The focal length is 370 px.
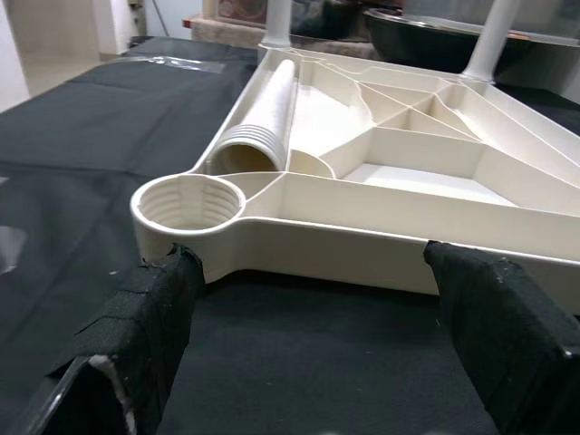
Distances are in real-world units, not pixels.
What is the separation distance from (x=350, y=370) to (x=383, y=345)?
0.022 meters

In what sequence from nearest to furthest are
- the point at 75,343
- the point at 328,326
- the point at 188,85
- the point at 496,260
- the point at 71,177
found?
the point at 75,343 → the point at 496,260 → the point at 328,326 → the point at 71,177 → the point at 188,85

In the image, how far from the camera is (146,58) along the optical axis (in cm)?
57.0

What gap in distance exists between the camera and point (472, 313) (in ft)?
0.262

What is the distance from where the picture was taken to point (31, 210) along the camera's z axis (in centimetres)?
22.3

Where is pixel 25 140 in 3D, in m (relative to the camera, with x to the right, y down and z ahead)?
(-0.217, -0.063, 0.299)

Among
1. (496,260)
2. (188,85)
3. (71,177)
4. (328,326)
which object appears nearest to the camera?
(496,260)

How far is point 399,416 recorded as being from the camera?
14.3 cm

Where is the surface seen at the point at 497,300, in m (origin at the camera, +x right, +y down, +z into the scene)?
(0.041, 0.017, 0.073)

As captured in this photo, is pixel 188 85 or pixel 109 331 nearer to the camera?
pixel 109 331

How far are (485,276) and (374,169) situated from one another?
231 millimetres

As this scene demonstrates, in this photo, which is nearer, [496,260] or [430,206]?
[496,260]

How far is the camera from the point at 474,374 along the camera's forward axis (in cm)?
8.0

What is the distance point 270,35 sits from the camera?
0.588 m

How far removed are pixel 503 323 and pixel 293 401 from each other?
3.87 inches

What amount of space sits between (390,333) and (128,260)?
0.139 m

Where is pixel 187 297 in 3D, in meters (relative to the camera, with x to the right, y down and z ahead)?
(-0.025, 0.019, 0.088)

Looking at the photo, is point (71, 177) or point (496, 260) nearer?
point (496, 260)

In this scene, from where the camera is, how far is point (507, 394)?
6.8 cm

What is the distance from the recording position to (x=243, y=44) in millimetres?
839

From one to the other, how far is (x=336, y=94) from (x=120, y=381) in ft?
1.409

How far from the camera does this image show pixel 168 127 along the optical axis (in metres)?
0.359

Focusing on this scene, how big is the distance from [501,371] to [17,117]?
1.359 ft
